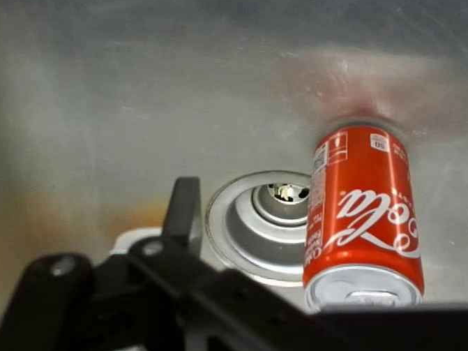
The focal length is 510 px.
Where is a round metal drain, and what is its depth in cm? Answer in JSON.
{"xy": [257, 212], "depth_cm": 40.8}
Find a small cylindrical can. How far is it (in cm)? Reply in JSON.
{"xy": [363, 271], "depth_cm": 22.6}
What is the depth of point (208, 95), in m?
0.30
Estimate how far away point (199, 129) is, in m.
0.32
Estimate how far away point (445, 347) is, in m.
0.08
